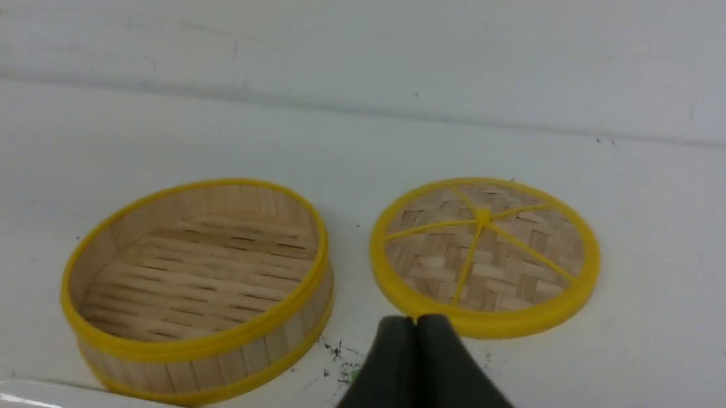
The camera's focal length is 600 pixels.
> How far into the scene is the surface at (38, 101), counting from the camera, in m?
I'd estimate 0.956 m.
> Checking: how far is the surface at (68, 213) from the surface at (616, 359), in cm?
Roughly 59.2 cm in a straight line.
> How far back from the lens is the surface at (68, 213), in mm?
Estimated at 700 mm.
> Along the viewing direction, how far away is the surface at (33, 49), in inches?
I'd say 38.3 in.
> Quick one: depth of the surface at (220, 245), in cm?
It's 58.5 cm away.
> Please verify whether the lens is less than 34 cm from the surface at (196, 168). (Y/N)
N
